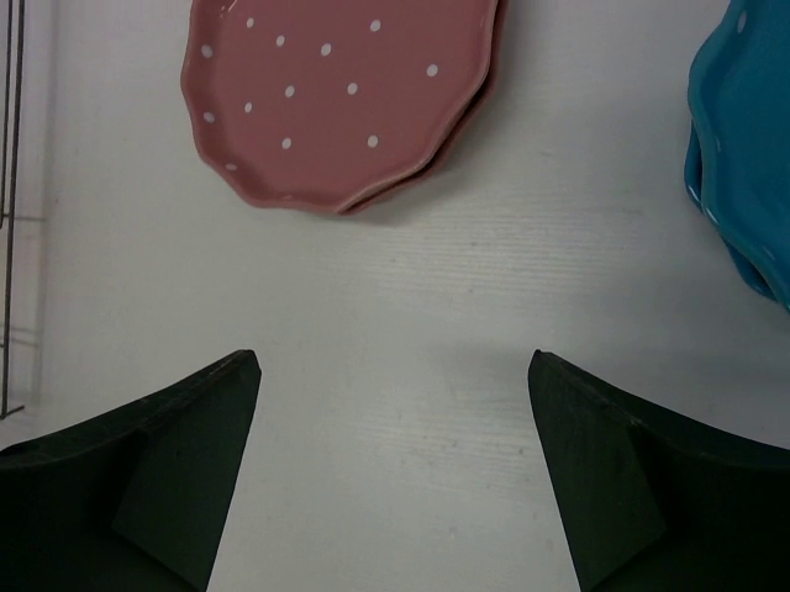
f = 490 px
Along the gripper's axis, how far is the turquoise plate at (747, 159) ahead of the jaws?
About 8 centimeters
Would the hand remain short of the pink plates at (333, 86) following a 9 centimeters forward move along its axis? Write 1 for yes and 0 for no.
1
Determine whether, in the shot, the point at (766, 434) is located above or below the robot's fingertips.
Below
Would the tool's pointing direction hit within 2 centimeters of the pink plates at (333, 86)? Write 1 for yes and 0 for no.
0
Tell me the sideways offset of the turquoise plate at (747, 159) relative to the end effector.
14 centimeters to the right
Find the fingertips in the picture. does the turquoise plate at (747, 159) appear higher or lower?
Higher
